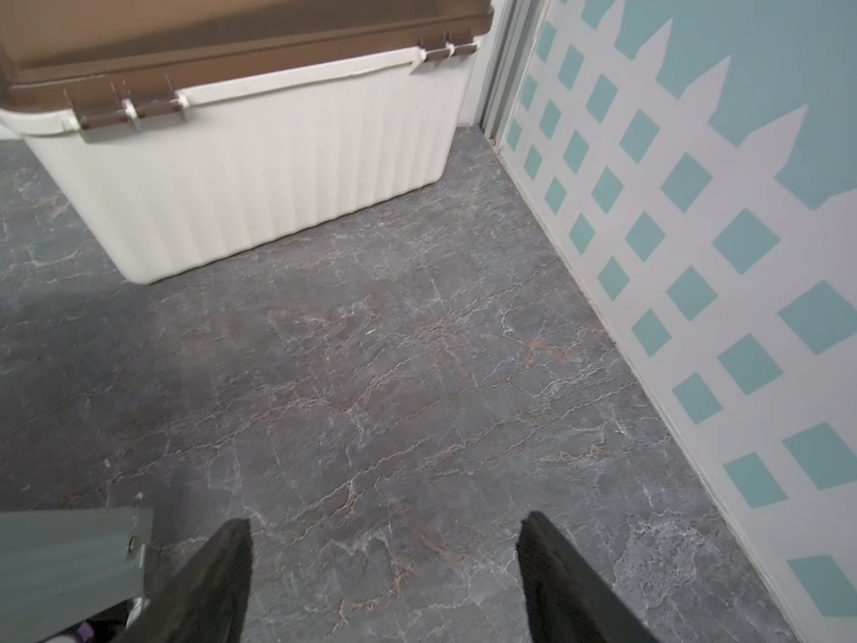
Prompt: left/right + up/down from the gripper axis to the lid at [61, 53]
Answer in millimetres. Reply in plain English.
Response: To center the lid at [61, 53] on the tool axis, the gripper moves 162 millimetres left and 119 millimetres up.

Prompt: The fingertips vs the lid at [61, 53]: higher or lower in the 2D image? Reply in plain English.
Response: The fingertips are lower in the 2D image.

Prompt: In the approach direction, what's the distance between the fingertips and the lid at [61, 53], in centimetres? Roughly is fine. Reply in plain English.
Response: In the gripper's forward direction, the gap from the tips to the lid at [61, 53] measures 16 centimetres.

